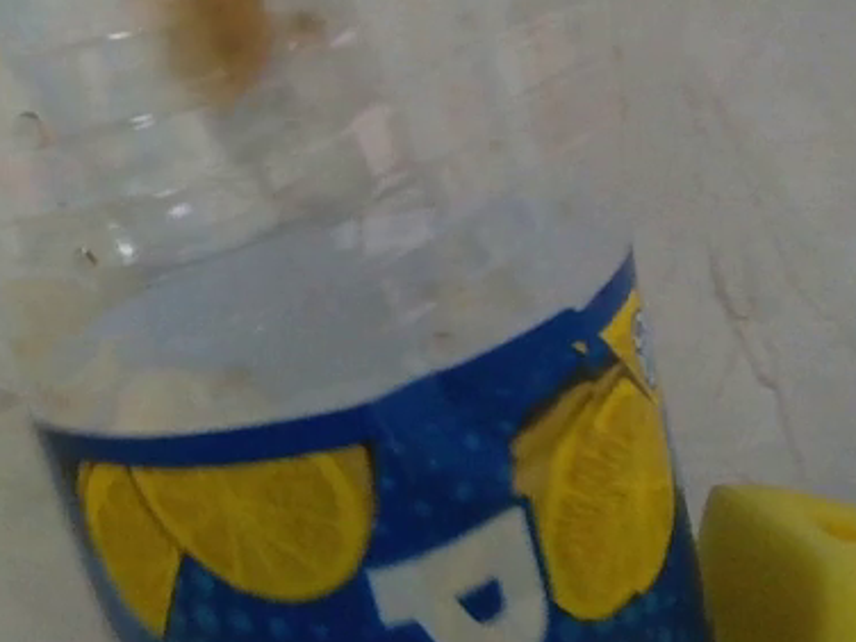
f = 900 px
Q: How far away along the pointing direction is the close bottle at (x=276, y=103) from the gripper fingertips?
A: ~3.9 cm
Q: How far do I need to slide sideways to line up with the close bottle at (x=276, y=103)?
A: left by 0.5 cm
Q: How far is the close bottle at (x=276, y=103) displaced vertically from the end effector's aim, in the end effector frame?
A: up by 3.3 cm
